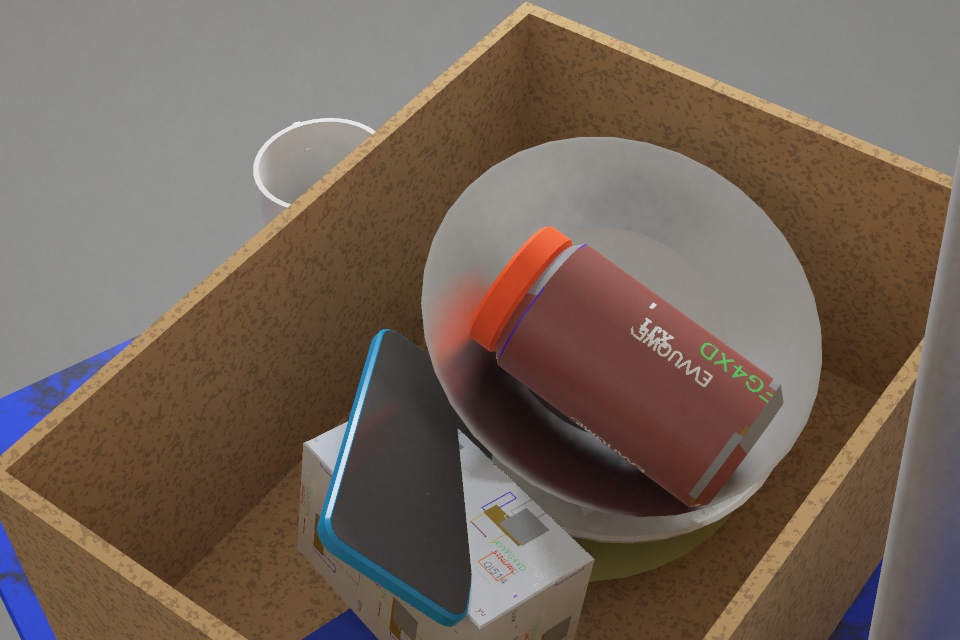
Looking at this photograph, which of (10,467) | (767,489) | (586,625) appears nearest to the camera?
(10,467)

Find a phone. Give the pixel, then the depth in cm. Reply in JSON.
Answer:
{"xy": [402, 484], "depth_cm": 67.3}

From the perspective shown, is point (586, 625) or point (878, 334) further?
point (878, 334)

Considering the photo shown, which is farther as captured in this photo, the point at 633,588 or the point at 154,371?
the point at 633,588

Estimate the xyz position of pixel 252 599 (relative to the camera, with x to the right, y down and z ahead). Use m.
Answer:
(-0.119, 0.146, 0.809)

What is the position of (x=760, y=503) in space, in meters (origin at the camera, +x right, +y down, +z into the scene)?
(0.151, 0.099, 0.836)

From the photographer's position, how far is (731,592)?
2.625ft

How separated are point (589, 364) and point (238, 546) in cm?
25.5

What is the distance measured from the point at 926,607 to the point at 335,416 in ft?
1.54

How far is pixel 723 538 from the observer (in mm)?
822

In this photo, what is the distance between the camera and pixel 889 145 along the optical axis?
83.08 inches

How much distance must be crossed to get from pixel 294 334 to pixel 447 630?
0.20m

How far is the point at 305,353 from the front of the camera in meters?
0.82

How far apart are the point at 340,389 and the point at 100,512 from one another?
179 millimetres

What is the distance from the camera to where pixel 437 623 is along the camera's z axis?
67.2 cm

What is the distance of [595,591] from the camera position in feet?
2.64

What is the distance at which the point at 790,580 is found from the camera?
64.2 centimetres

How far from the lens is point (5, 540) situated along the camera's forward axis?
33.26 inches
